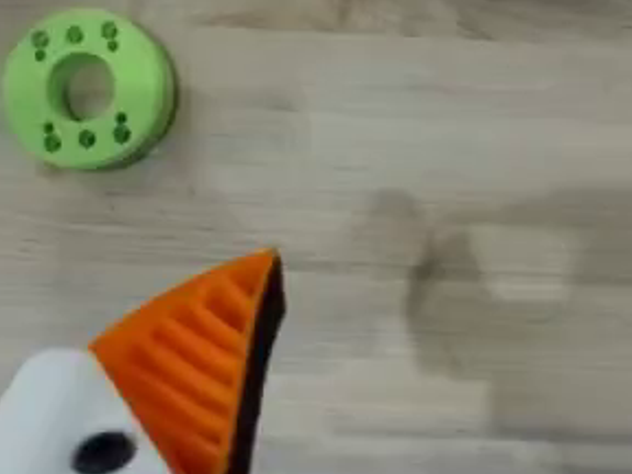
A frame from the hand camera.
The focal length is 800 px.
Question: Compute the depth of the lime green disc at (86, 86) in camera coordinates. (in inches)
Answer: 19.2

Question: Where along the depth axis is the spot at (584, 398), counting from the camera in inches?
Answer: 17.2

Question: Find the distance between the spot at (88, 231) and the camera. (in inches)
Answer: 19.3

